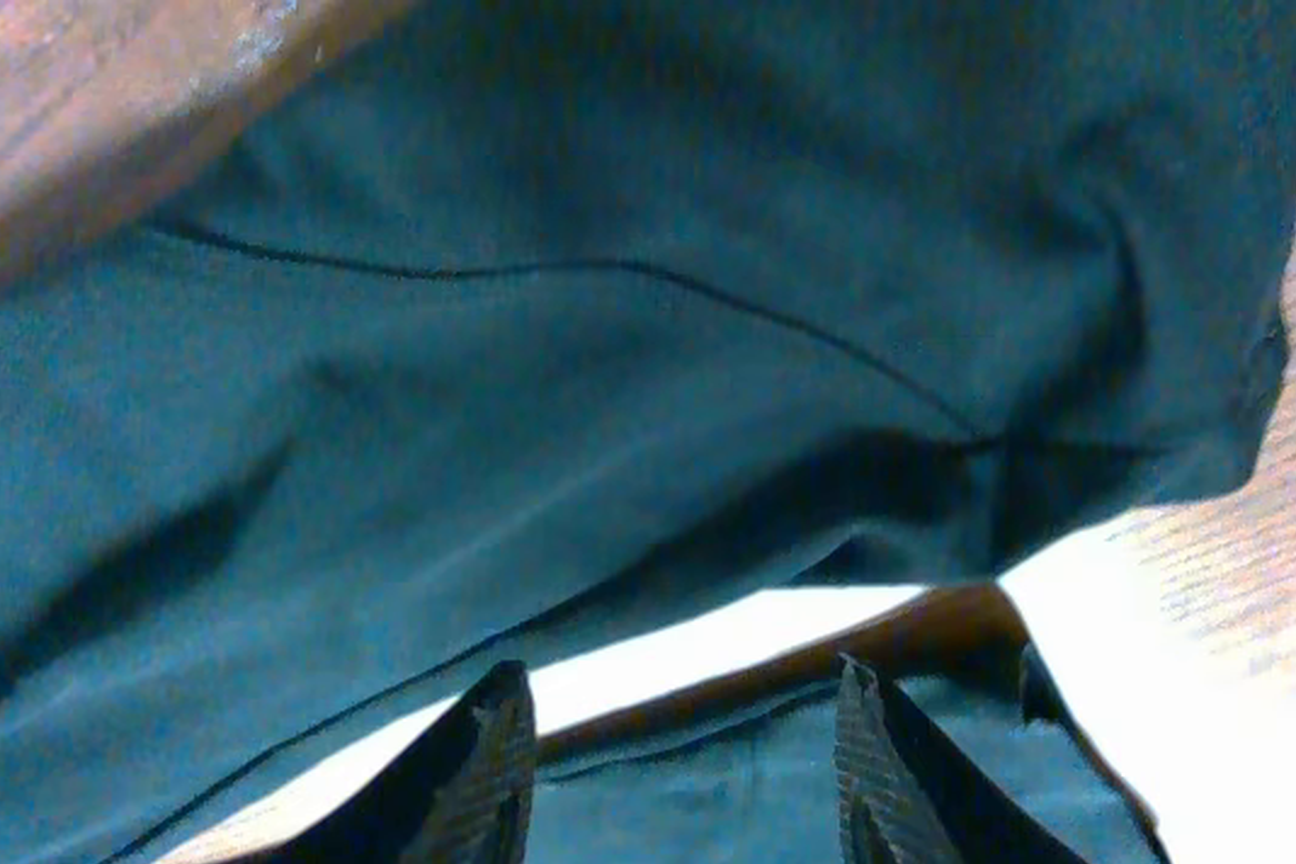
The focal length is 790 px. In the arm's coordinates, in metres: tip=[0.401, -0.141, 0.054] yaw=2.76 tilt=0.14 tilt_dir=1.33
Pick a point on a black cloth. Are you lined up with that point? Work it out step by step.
Black cloth: pixel (675, 304)
Going straight down, the gripper lands at: (681, 434)
Error right in the image: about -0.001 m
Error up in the image: about 0.027 m
Image right, in the arm's axes = (cos(yaw), sin(yaw)) = (cos(2.76), sin(2.76)) = (-0.928, 0.372)
Image up, in the arm's axes = (-sin(yaw), cos(yaw)) = (-0.372, -0.928)
Move = error right * image right + error up * image up = -0.001 * (-0.928, 0.372) + 0.027 * (-0.372, -0.928) = (-0.009, -0.025) m
Target = tip + move = (0.401, -0.141) + (-0.009, -0.025) = (0.392, -0.166) m
Length of the move = sqrt((-0.009)^2 + (-0.025)^2) = 0.027 m
Lined up (within 0.02 m)? 0.027 >= 0.02, so no
